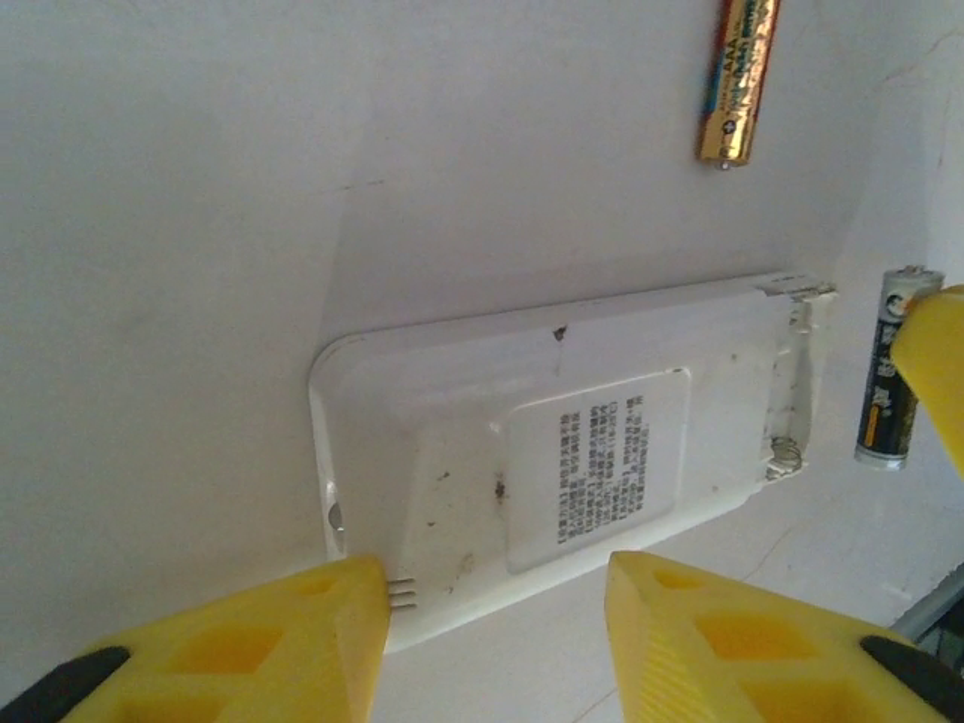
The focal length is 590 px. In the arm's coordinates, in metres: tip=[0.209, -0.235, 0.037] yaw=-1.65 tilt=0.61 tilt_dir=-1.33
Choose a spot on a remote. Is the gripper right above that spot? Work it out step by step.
Remote: pixel (452, 437)
Spot straight below the gripper: (480, 569)
Offset right in the picture ≈ -0.005 m
Offset up in the picture ≈ 0.025 m
Picture right, in the arm's axes = (cos(yaw), sin(yaw)) = (cos(-1.65), sin(-1.65)) = (-0.079, -0.997)
Picture up, in the arm's axes = (-sin(yaw), cos(yaw)) = (0.997, -0.079)
Move = offset right × picture right + offset up × picture up = -0.005 × (-0.079, -0.997) + 0.025 × (0.997, -0.079) = (0.025, 0.003) m
Target = tip + move = (0.209, -0.235) + (0.025, 0.003) = (0.234, -0.232) m
Length of the move = √(0.025² + 0.003²) = 0.025 m
Lined up (within 0.02 m)? 0.025 ≥ 0.02, so no
